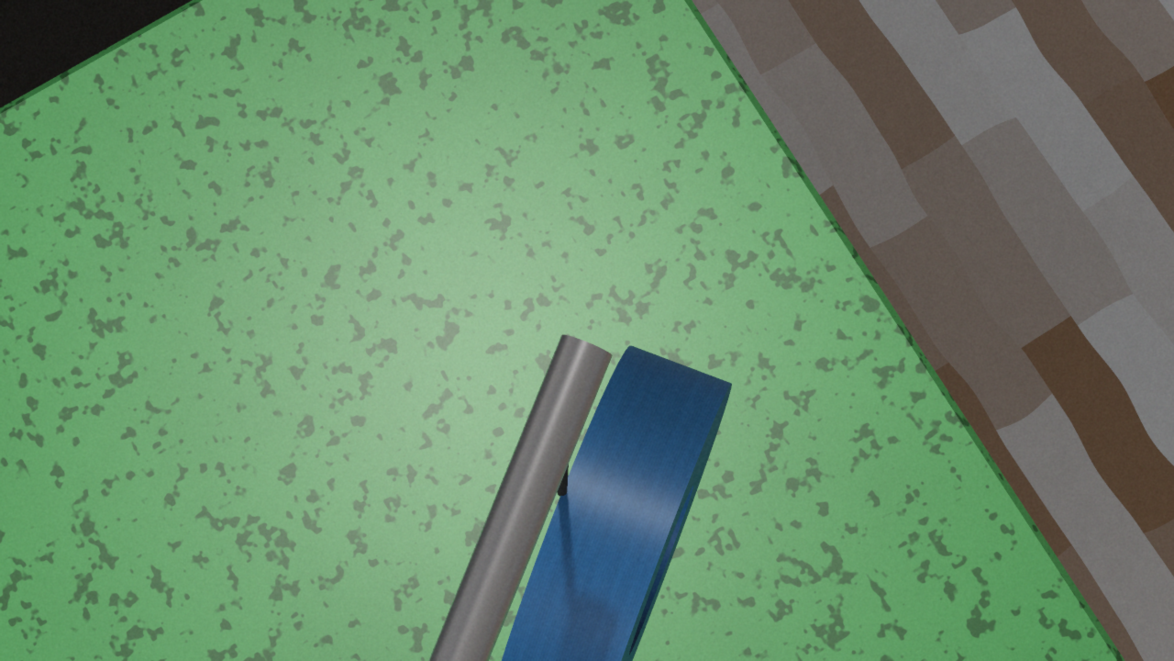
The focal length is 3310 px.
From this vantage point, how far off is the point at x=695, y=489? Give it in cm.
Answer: The camera is 60.4 centimetres from the point at x=695, y=489.
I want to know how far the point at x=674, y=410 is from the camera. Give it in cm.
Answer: The camera is 56.0 centimetres from the point at x=674, y=410.
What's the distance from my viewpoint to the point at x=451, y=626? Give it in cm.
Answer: Around 47.7 centimetres.
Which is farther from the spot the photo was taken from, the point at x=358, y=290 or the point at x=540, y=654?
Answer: Probably the point at x=358, y=290.
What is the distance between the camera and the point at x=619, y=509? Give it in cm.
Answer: The point at x=619, y=509 sits about 54.9 centimetres away.
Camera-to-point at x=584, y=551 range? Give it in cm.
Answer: It's 54.8 centimetres away.
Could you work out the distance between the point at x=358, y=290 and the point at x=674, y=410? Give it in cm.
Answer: Just about 22.0 centimetres.
